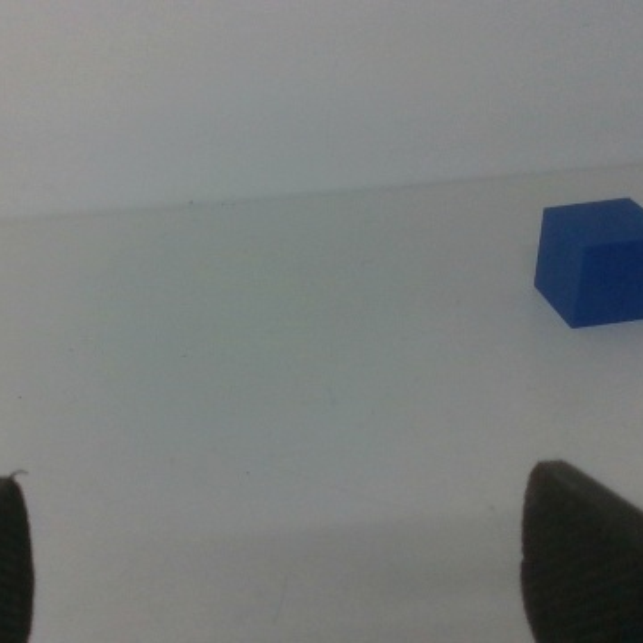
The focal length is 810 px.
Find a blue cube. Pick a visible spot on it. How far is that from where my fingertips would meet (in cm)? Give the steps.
Where the fingertips would meet: at (276, 532), depth ≈ 11.9 cm
Blue cube: at (604, 242), depth ≈ 40.9 cm
Ahead = object depth − fingertip depth = 40.9 − 11.9 = 29.0 cm
Right of the fingertips ≈ 17.5 cm
Down from the fingertips ≈ -7.1 cm
Straight-line distance = √(ahead² + right² + down²) = √(29.0² + 17.5² + (-7.1)²) = 34.6 cm
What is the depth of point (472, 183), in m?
0.61
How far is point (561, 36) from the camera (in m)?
0.56
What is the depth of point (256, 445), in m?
0.38
